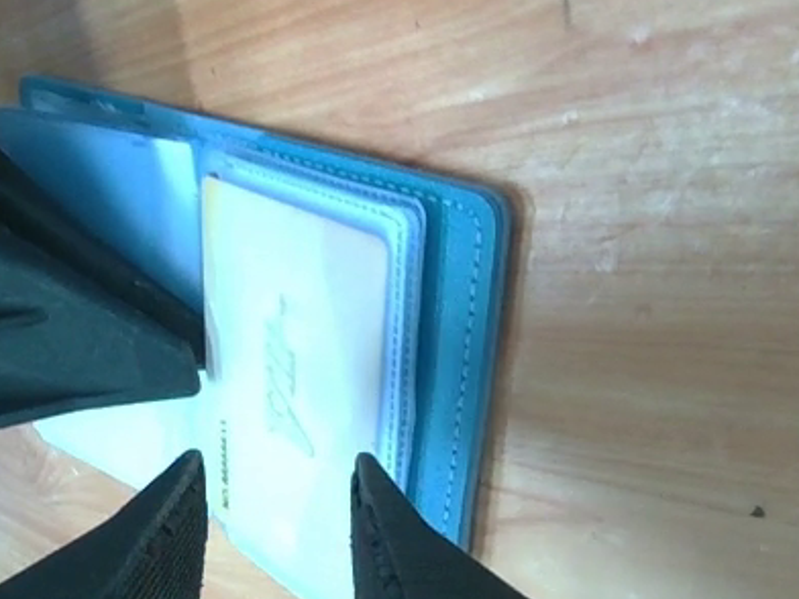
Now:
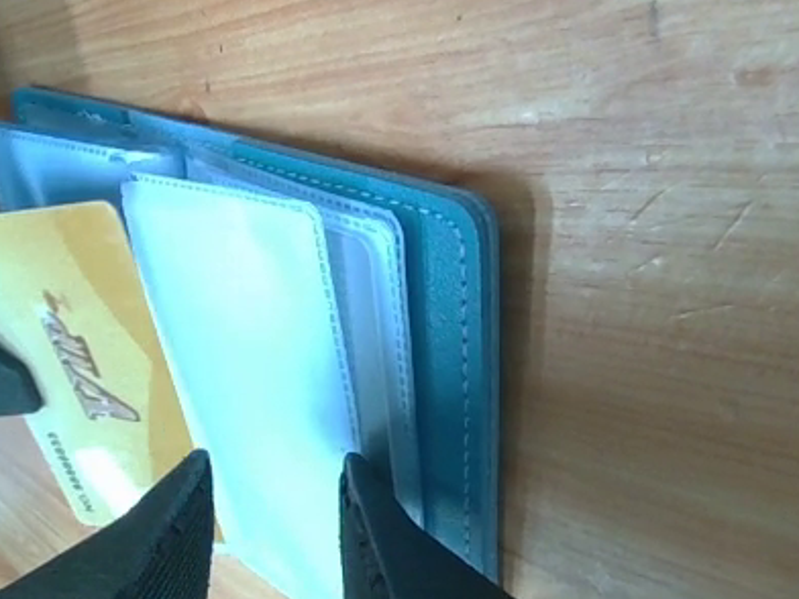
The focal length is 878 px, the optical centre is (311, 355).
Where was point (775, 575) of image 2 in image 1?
[691, 450]
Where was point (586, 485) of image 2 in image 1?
[536, 405]
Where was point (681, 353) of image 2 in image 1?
[605, 274]
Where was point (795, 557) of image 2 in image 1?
[705, 431]
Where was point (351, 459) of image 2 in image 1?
moved
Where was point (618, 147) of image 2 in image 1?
[546, 113]
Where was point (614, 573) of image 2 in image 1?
[564, 480]
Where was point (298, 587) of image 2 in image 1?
[285, 554]
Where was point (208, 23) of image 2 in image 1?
[202, 51]
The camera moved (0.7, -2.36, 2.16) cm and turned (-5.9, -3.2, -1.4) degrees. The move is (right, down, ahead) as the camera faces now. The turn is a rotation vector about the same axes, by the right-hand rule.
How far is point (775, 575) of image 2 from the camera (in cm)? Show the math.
In image 1: (691, 450)
Lens distortion: small
Corrected for the turn = (691, 450) rotated by (5.9, 3.2, 1.4) degrees = (747, 371)
Disparity in y = 371 - 575 = -204 px
Pixels from centre = 371 - 355 = 16 px
Depth = (focal length * move down - pixels from centre * move ahead) / disparity = (878 * (-2.36) - 16 * 2.16) / (-204) = (-2072.08 - 34.56) / (-204) = -2106.64 / (-204) = 10.3 cm
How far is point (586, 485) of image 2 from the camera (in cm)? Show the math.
In image 1: (536, 405)
Lens distortion: small
Corrected for the turn = (536, 405) rotated by (5.9, 3.2, 1.4) degrees = (589, 321)
Disparity in y = 321 - 485 = -164 px
Pixels from centre = 321 - 355 = -34 px
Depth = (focal length * move down - pixels from centre * move ahead) / disparity = (878 * (-2.36) - (-34) * 2.16) / (-164) = (-2072.08 - (-73.44)) / (-164) = -1998.64 / (-164) = 12.2 cm
